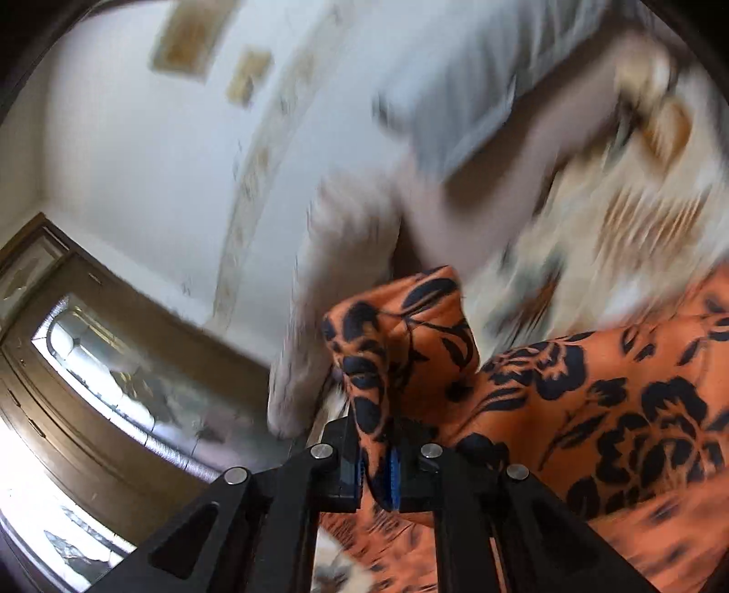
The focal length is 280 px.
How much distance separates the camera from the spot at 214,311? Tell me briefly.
About 117 centimetres.
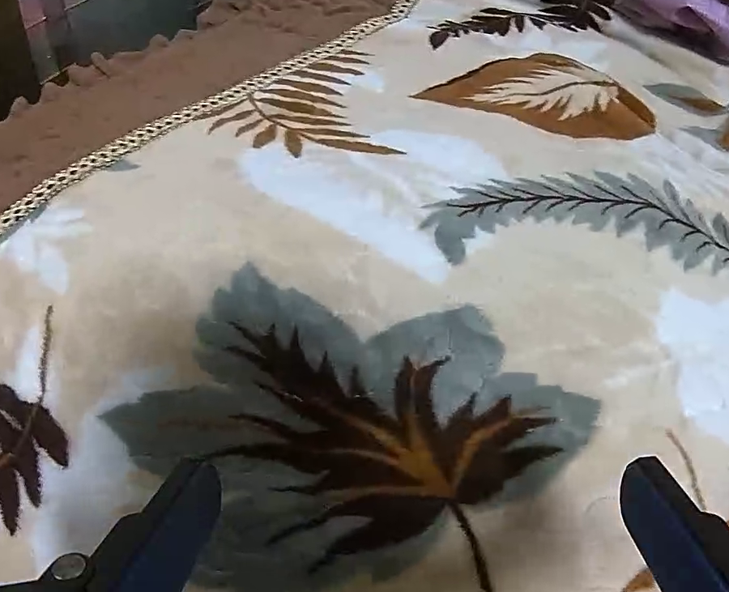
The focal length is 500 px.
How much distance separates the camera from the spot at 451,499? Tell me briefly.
About 14 centimetres.
